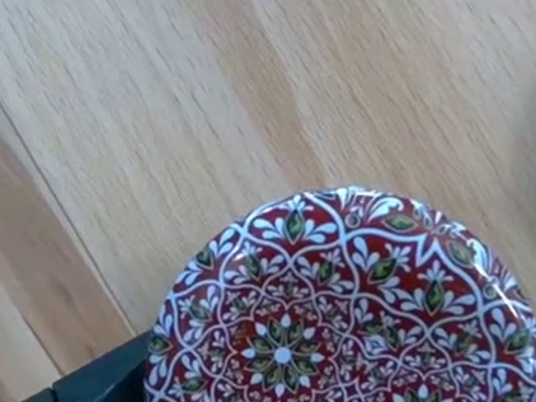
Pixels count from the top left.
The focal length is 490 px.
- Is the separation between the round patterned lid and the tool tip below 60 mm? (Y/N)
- Y
